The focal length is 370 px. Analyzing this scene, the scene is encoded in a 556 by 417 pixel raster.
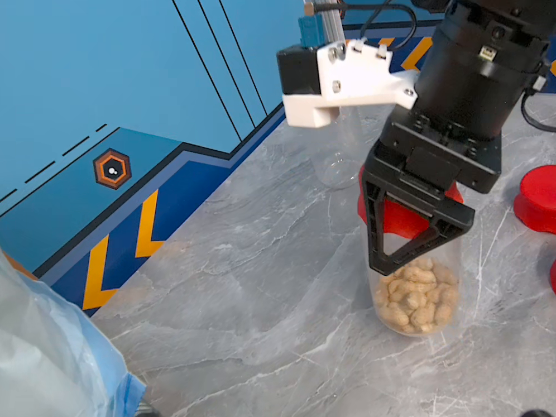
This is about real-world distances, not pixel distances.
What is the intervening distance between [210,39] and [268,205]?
0.244 m

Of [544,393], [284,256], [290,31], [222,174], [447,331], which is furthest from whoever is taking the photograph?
[290,31]

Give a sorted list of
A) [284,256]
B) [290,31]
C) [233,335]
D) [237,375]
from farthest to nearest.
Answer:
[290,31], [284,256], [233,335], [237,375]

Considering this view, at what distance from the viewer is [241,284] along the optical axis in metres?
0.444

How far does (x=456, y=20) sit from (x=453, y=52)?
0.58 inches

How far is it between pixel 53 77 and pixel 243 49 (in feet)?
0.885

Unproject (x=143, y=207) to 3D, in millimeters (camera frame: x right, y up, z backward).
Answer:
(-176, 1, -549)

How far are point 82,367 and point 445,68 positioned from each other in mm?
221

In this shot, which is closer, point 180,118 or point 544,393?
point 544,393

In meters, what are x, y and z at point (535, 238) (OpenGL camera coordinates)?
(0.258, -0.028, -0.337)

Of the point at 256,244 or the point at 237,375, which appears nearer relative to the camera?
the point at 237,375

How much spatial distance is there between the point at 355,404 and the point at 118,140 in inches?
15.88

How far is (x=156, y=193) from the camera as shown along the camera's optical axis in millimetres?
558

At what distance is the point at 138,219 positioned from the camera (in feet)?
1.788

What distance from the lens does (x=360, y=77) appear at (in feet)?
0.741

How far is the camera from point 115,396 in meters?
0.185

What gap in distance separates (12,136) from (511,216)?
20.57 inches

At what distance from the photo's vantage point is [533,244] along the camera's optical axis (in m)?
0.334

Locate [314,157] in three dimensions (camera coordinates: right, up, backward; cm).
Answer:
(5.8, 7.3, -56.9)

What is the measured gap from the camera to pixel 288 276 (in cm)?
42.6

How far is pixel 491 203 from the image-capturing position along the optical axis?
387mm

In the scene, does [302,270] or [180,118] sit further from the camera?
[180,118]

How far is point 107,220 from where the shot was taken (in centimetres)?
51.7
